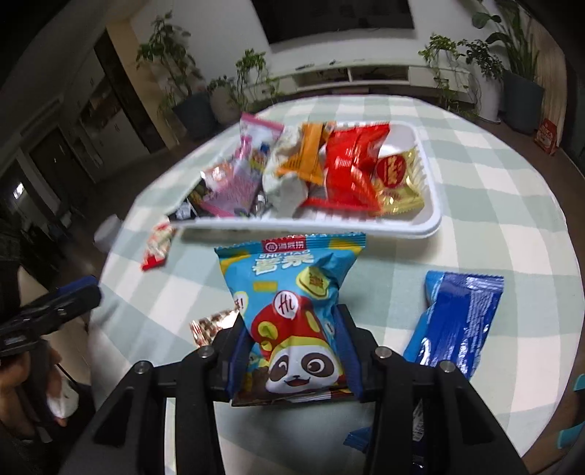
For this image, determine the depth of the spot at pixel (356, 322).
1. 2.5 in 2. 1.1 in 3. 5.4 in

3.

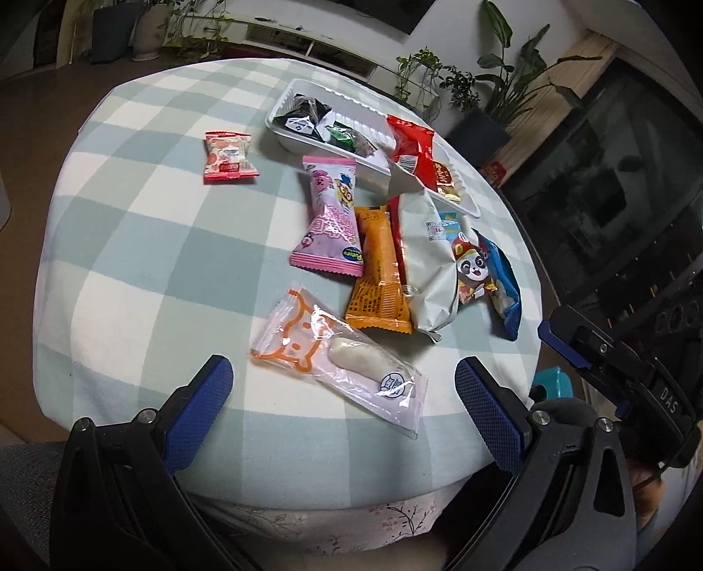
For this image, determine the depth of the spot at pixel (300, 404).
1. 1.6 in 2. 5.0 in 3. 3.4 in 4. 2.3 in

2.

